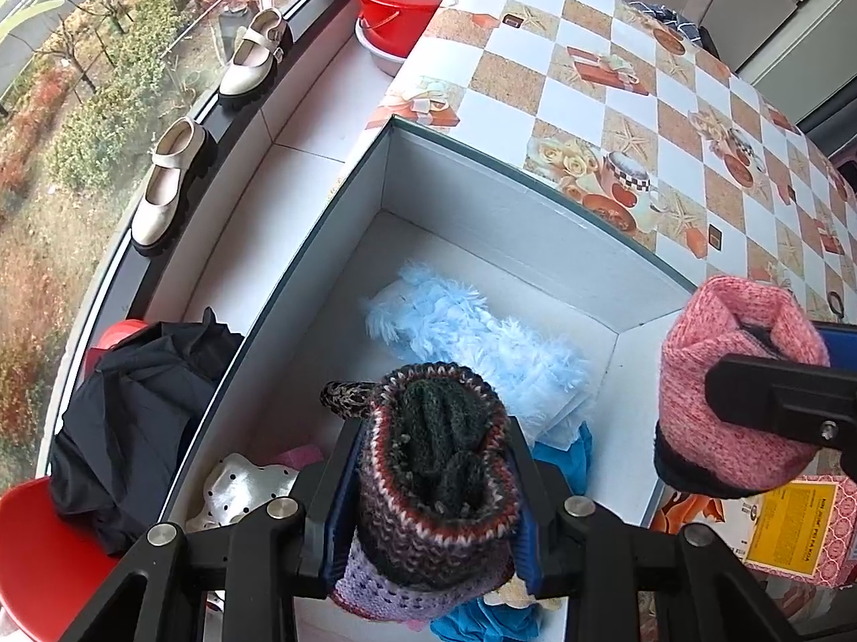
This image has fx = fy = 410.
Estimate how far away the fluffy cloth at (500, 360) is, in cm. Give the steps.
True size ≈ 12.9 cm
Endpoints: (390, 285), (584, 418)
Size in the image = √((584 − 390)² + (418 − 285)²) = 235 px
Distance = focal length × true size / size in the image = 410 × 12.9 / 235 = 22.5 cm
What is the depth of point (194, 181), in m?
0.62
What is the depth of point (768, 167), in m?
0.38
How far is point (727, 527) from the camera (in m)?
0.20
